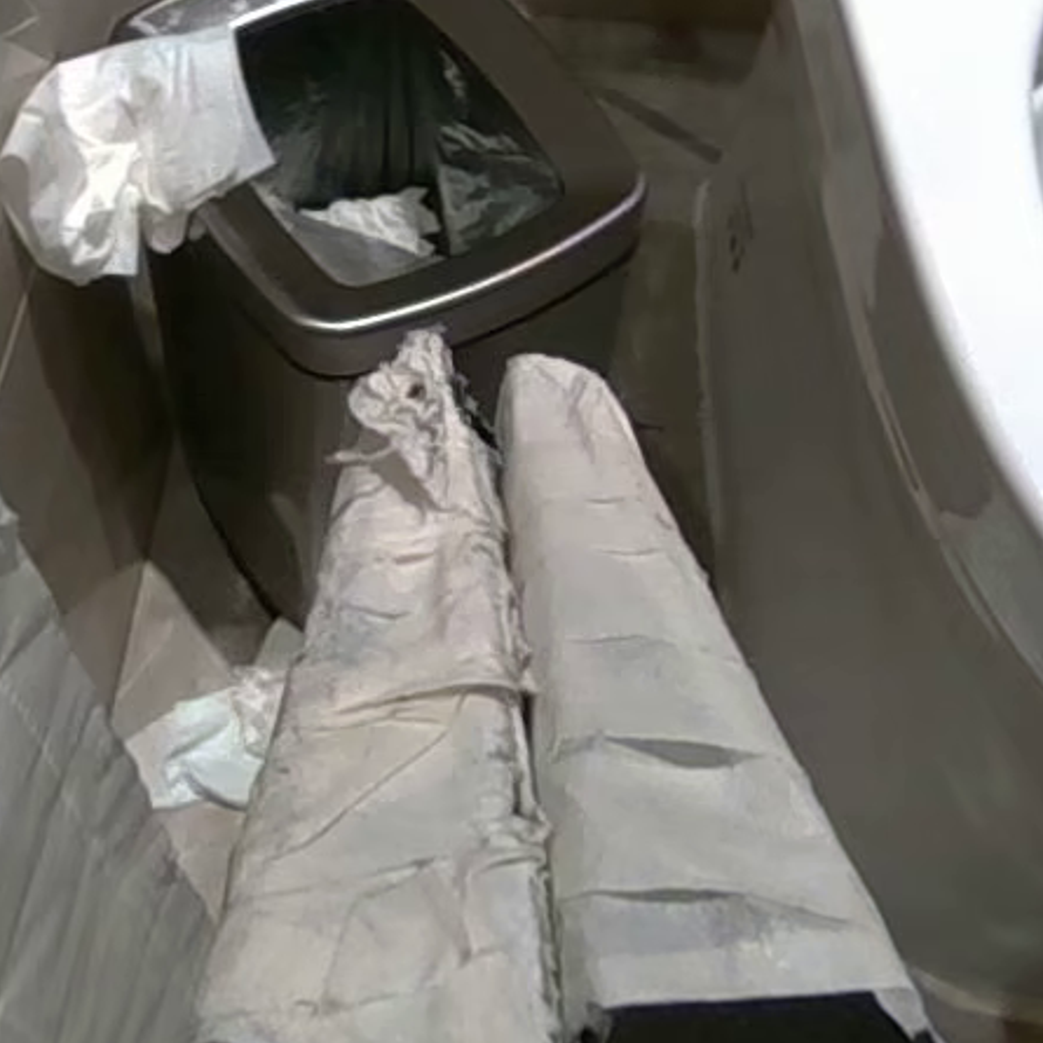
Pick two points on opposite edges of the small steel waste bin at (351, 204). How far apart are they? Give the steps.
Real span ~ 21.5 cm
Endpoints: (166, 357), (545, 46)
Span in the image = sqrt((545 - 166)**2 + (357 - 46)**2) = 490 px
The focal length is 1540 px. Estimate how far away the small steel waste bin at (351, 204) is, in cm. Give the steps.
Distance = focal length * real span / span in the image = 1540 * 21.5 / 490 = 67.6 cm
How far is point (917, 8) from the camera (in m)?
0.50
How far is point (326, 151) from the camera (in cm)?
76.3
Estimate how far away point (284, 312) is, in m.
0.59
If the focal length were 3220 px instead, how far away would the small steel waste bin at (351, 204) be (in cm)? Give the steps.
Distance = focal length * real span / span in the image = 3220 * 21.5 / 490 = 141.3 cm
